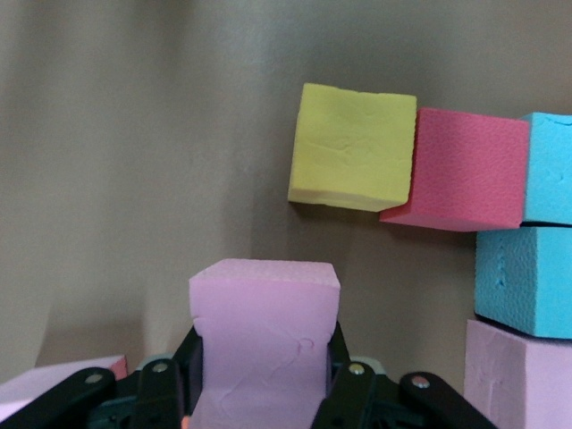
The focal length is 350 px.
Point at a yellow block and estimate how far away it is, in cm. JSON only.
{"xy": [352, 156], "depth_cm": 18.6}
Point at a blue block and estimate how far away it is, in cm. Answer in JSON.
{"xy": [523, 290], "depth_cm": 19.3}
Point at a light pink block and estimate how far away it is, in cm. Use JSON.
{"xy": [517, 375], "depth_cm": 18.8}
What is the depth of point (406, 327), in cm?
23.8
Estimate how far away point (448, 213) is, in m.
0.184
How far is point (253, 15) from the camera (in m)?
0.249
